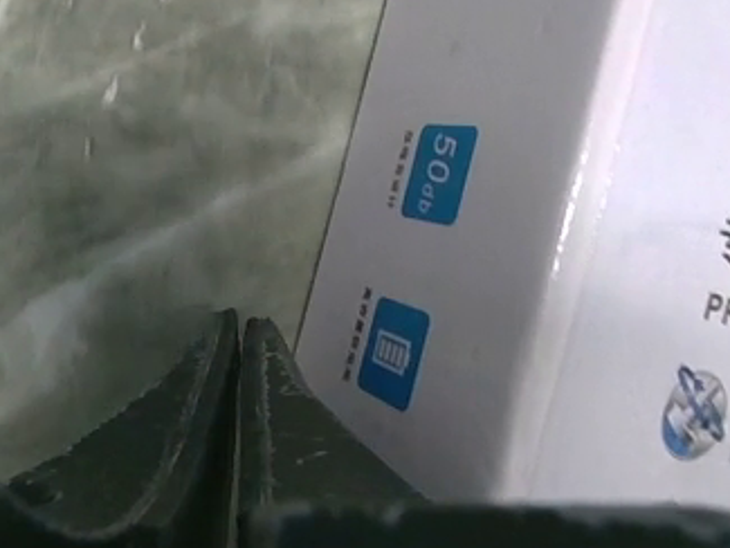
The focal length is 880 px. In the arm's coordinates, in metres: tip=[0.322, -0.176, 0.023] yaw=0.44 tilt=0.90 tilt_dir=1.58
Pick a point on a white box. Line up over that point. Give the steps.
White box: pixel (679, 79)
Where the gripper would land: (212, 324)
Error right in the image ≈ 0.042 m
Error up in the image ≈ 0.041 m
Image right, in the arm's axes = (cos(yaw), sin(yaw)) = (cos(0.44), sin(0.44)) = (0.905, 0.426)
Image up, in the arm's axes = (-sin(yaw), cos(yaw)) = (-0.426, 0.905)
Move = error right * image right + error up * image up = 0.042 * (0.905, 0.426) + 0.041 * (-0.426, 0.905) = (0.021, 0.055) m
Goal = tip + move = (0.322, -0.176) + (0.021, 0.055) = (0.343, -0.121) m
Distance to move = sqrt(0.021^2 + 0.055^2) = 0.059 m
Lined up already (within 0.02 m)? 0.059 >= 0.02, so no
